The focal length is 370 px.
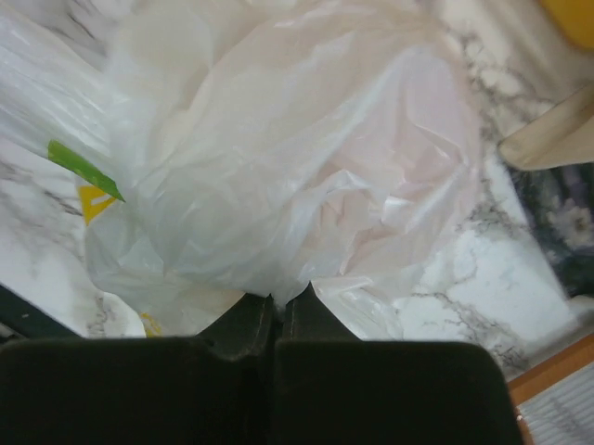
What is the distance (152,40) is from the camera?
0.631 ft

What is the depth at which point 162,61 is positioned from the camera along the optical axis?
0.609ft

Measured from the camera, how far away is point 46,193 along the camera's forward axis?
0.219m

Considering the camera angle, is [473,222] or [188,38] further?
[473,222]

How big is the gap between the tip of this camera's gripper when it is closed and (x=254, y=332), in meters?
0.069

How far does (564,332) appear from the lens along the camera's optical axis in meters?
0.323

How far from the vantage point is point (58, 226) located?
225mm

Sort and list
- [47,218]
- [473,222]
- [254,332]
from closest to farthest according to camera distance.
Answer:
[254,332], [47,218], [473,222]

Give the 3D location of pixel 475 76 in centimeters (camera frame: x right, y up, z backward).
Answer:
(12.1, 10.1, -24.7)

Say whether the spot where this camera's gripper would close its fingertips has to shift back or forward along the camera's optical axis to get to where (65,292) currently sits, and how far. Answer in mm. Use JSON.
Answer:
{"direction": "forward", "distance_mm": 87}

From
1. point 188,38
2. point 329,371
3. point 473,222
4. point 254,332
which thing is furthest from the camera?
point 473,222

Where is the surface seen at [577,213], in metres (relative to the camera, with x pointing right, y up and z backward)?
(0.189, 0.007, -0.245)

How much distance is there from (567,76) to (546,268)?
5.89 inches

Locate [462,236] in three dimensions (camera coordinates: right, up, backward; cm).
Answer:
(12.5, -1.0, -27.8)

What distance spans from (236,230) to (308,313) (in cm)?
3.6

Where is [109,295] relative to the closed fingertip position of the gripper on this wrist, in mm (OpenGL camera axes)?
(-121, -28, -93)

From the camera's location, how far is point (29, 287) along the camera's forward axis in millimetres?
231

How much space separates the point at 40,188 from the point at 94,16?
0.105 meters

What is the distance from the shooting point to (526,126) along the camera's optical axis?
0.262 meters

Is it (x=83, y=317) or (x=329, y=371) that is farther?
(x=83, y=317)

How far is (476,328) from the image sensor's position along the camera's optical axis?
30.4cm

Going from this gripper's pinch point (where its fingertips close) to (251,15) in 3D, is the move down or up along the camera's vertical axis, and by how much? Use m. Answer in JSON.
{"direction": "up", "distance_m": 0.139}

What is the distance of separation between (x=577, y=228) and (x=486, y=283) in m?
0.075

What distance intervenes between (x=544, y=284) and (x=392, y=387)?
340 mm

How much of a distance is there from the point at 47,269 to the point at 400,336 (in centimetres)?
25.2

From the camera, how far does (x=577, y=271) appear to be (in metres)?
0.282

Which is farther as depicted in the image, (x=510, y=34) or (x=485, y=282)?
(x=485, y=282)
